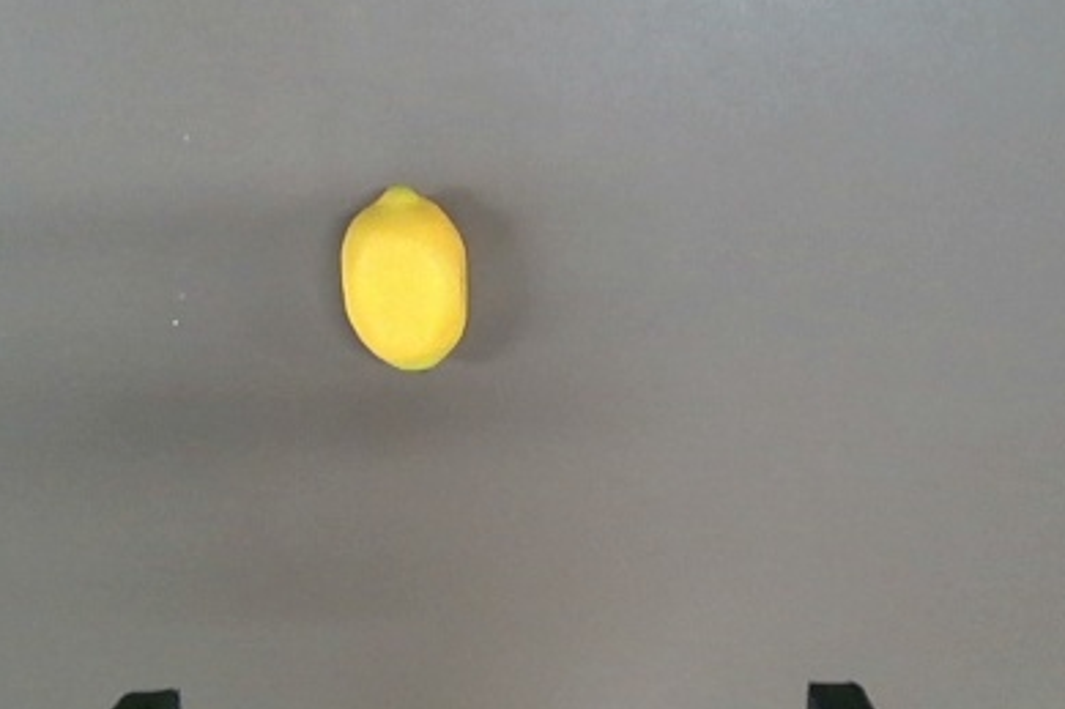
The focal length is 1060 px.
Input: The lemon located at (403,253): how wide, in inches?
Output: roughly 2.3 inches
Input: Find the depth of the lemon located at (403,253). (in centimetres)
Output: roughly 49.7 centimetres
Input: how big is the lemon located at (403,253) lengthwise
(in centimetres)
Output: roughly 8.9 centimetres
